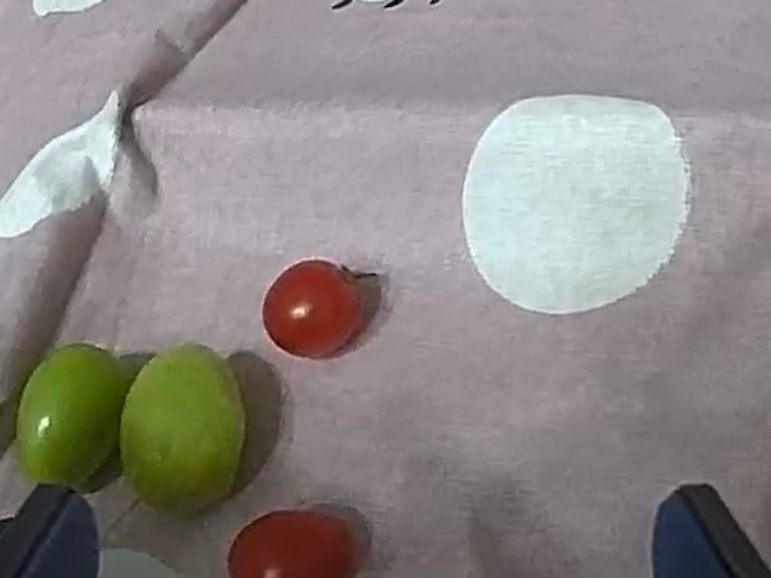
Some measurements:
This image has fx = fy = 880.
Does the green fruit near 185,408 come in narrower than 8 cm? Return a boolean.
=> true
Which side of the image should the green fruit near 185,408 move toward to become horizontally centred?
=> right
